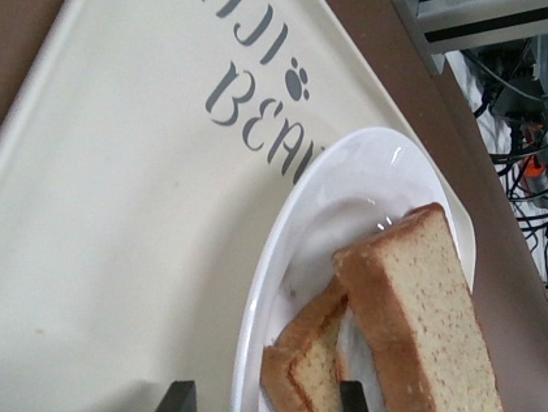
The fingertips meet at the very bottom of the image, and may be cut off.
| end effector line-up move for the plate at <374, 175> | 48 millimeters right and 75 millimeters up. |
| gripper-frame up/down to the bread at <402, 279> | 33 millimeters up. |
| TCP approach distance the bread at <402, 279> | 44 millimeters. |
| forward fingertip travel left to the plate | 98 millimeters. |
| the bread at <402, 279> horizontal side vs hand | Right. |
